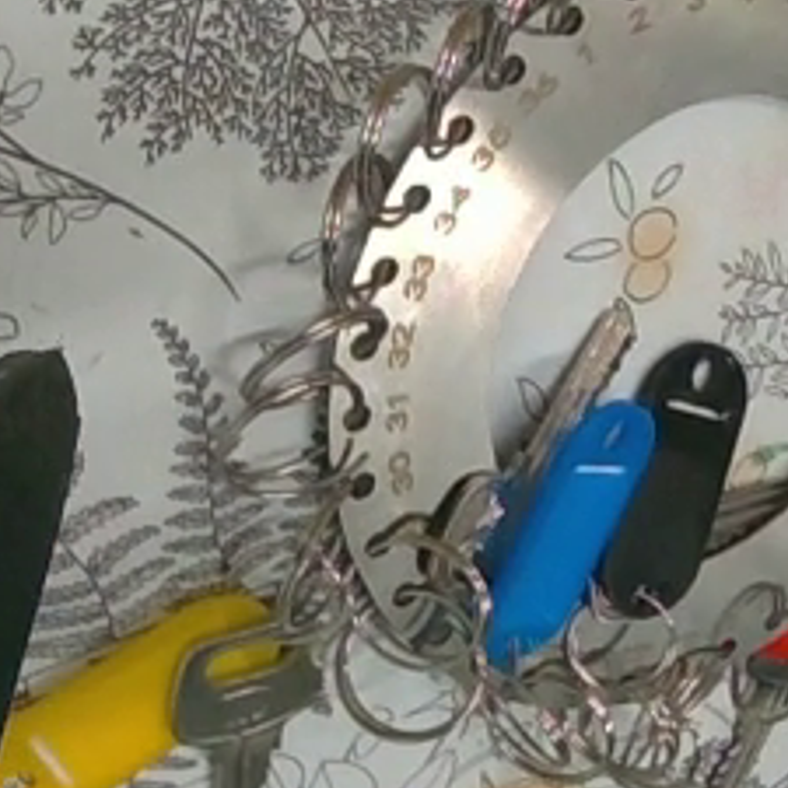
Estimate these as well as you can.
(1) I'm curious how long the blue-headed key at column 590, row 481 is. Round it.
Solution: approximately 2 inches
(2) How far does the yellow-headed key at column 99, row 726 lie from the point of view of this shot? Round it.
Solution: approximately 8 inches
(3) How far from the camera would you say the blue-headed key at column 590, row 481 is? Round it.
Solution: approximately 9 inches
